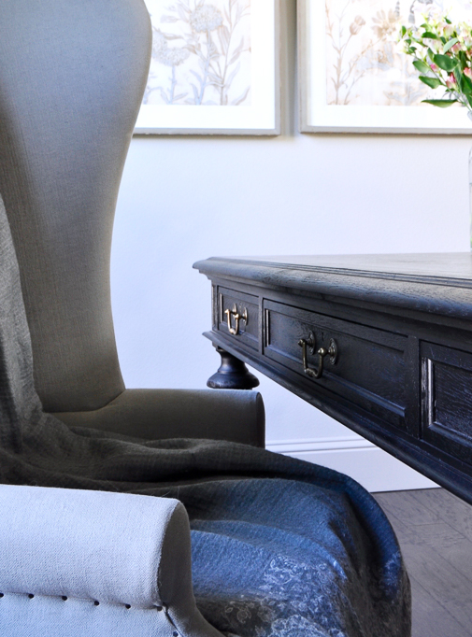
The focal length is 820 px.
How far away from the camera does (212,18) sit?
111 inches

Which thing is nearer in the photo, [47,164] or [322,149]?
[47,164]

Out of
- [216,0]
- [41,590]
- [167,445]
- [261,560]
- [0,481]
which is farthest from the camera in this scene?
[216,0]

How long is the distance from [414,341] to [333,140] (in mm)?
2204

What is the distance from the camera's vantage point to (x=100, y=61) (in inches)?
55.0

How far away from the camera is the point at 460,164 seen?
9.96ft

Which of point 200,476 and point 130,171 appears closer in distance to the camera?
point 200,476

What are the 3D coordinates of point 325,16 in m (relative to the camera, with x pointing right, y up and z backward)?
(0.32, 1.08, -2.88)

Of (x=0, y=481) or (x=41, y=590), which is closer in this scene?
(x=41, y=590)

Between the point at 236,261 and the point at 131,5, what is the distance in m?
0.58

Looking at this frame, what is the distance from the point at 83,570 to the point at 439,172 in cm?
260

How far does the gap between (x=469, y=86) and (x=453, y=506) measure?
176cm

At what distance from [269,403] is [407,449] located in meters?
2.06

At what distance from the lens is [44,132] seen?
4.51 feet

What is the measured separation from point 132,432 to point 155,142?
5.24ft

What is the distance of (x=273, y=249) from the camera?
9.73 ft

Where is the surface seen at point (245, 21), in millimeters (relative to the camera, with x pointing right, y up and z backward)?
(32, 1049, -2846)

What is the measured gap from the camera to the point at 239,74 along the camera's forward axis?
285 centimetres

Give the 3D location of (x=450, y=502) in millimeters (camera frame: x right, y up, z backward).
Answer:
(749, -642, -2858)

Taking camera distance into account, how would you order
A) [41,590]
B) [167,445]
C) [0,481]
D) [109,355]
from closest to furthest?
[41,590] → [0,481] → [167,445] → [109,355]

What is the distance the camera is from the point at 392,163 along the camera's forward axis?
298 cm

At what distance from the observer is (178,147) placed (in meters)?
2.87

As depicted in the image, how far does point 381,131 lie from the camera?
116 inches
